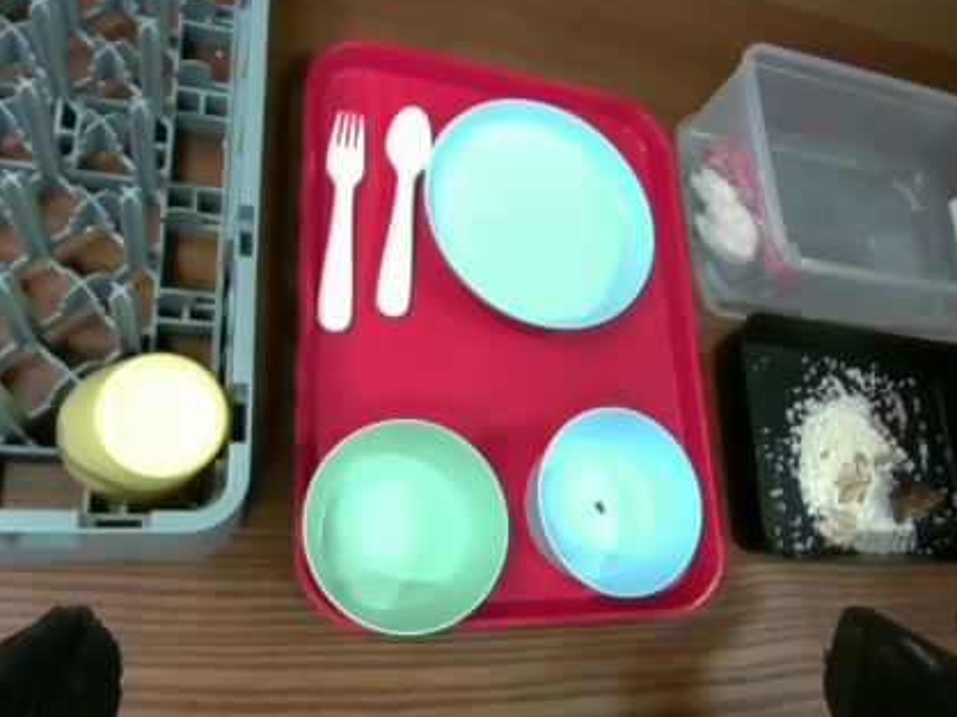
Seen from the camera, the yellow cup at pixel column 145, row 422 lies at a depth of 0.328 m.
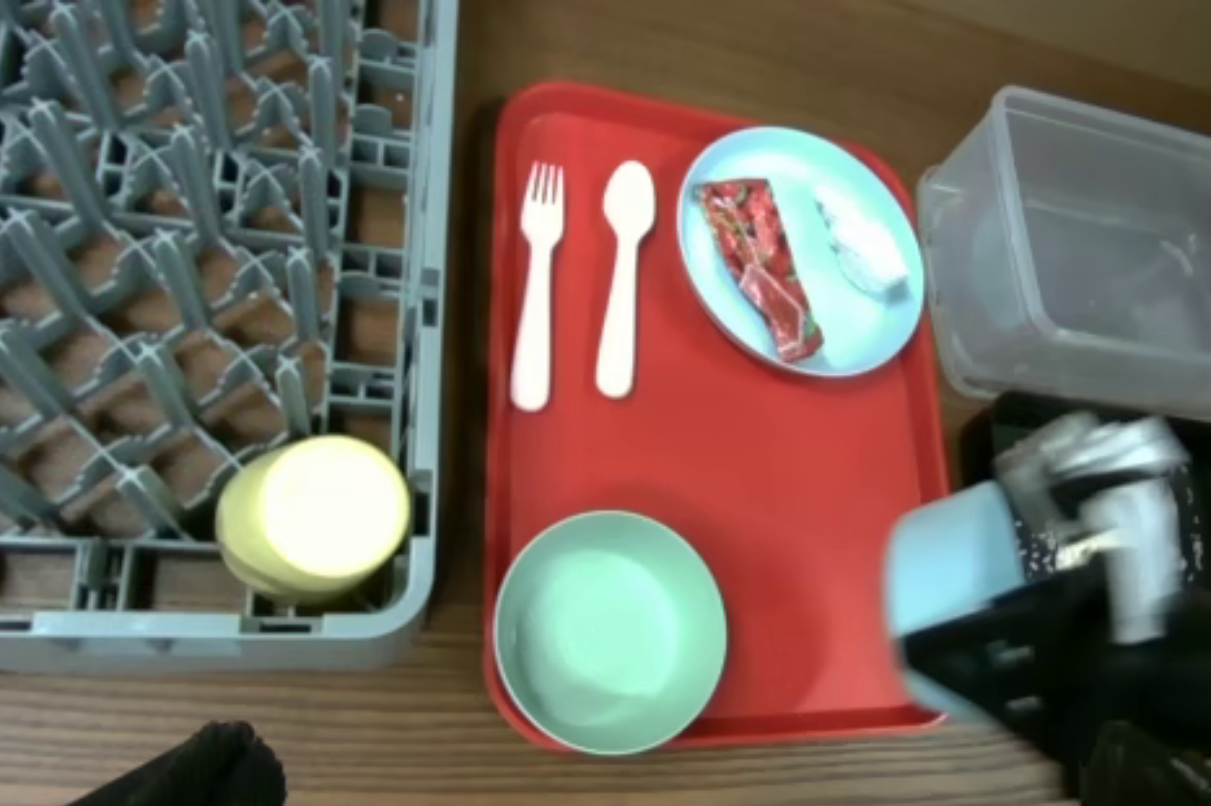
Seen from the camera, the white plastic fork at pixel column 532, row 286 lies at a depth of 0.493 m.
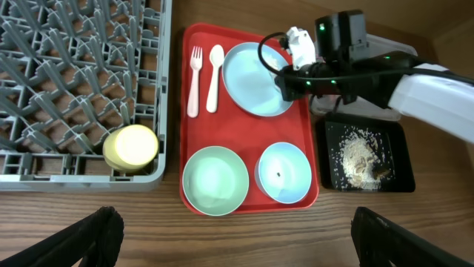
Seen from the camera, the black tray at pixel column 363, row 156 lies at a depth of 0.607 m.
